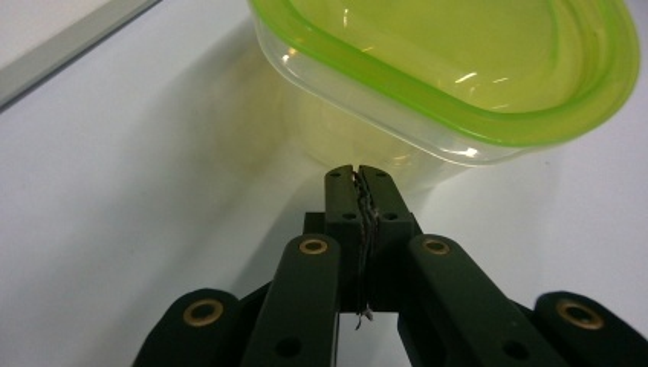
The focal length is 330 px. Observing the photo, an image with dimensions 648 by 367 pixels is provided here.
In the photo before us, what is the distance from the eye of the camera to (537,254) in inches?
4.82

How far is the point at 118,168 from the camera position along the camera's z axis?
0.362 feet

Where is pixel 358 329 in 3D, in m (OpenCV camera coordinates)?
(0.010, 0.044, 0.101)

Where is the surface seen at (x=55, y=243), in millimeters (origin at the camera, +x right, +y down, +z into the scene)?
(-79, 18, 97)

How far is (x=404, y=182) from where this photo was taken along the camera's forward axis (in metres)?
0.115

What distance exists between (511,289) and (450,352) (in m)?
0.077

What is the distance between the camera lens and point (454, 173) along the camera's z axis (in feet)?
0.435

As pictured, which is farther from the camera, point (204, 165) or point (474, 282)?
point (204, 165)

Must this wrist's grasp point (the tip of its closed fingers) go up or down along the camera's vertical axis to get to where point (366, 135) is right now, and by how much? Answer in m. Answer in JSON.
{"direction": "up", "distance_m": 0.026}

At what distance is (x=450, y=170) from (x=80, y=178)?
0.132 m

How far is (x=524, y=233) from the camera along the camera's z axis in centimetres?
12.6

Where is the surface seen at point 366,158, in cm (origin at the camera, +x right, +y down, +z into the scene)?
(1.5, -0.9, 11.8)

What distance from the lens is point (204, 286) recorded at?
0.099 metres

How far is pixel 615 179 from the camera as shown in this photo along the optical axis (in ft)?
0.476

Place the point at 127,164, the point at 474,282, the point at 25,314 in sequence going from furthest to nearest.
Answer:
the point at 127,164 > the point at 25,314 > the point at 474,282

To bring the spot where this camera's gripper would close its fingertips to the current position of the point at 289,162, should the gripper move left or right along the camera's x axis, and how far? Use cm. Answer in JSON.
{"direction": "left", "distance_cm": 2.2}

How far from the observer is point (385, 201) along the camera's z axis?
85 millimetres

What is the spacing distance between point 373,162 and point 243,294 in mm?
62

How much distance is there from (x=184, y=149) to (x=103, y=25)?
0.061 m

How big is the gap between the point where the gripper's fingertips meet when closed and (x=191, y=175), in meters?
0.056

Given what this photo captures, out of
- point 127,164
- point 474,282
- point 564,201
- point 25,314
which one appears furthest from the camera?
point 564,201

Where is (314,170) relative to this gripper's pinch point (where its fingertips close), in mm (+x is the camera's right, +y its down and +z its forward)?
(-13, -12, 7)

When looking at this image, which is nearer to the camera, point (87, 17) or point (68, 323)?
point (68, 323)

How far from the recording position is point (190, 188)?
0.366 feet

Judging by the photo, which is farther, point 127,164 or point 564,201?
point 564,201

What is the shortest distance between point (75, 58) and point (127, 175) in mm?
55

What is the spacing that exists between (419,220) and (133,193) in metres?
0.097
